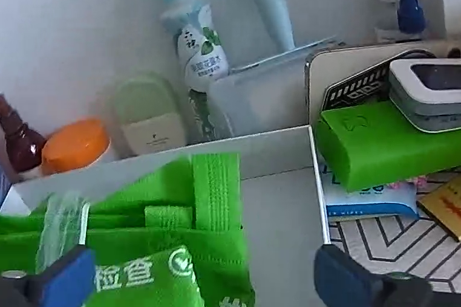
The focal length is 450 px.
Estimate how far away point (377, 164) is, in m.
0.255
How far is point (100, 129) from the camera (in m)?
0.406
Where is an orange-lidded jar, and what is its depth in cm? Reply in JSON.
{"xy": [82, 144], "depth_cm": 39.0}
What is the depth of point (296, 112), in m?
0.310
